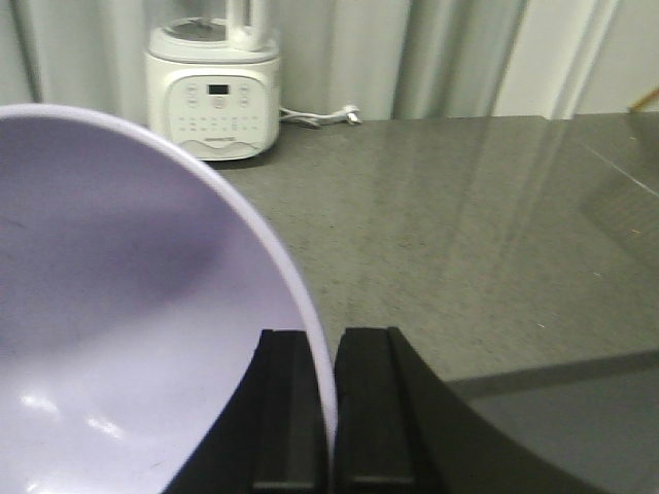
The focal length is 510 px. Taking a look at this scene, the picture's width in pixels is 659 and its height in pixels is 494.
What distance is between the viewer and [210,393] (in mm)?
156

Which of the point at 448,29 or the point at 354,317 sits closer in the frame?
the point at 354,317

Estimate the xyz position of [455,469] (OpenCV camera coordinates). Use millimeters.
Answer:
(17, 31, 67)

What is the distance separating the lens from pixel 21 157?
0.123 metres

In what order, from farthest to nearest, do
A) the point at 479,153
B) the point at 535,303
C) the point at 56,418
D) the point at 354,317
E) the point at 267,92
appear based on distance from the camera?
the point at 479,153 → the point at 267,92 → the point at 535,303 → the point at 354,317 → the point at 56,418

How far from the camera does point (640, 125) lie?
1.118 m

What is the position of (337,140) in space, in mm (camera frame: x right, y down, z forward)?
(19, -166, 944)

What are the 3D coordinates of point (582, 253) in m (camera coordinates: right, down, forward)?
(0.353, 0.032, 0.713)

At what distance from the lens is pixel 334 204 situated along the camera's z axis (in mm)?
753

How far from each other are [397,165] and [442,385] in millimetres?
810

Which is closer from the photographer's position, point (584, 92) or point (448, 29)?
point (448, 29)

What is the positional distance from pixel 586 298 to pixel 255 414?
64.0cm

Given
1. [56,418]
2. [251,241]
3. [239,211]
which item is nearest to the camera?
[239,211]

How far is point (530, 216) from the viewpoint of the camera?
0.782 metres

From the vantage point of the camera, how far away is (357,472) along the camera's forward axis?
0.244 ft

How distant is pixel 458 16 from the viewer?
96.8cm

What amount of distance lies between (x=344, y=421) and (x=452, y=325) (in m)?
0.505

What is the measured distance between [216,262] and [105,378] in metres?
0.057

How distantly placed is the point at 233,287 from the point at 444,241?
0.585 meters

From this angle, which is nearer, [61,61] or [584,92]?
[61,61]

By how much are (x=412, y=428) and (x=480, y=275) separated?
0.594 m

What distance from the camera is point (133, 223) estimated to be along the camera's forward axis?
14.3cm

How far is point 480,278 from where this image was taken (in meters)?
0.643
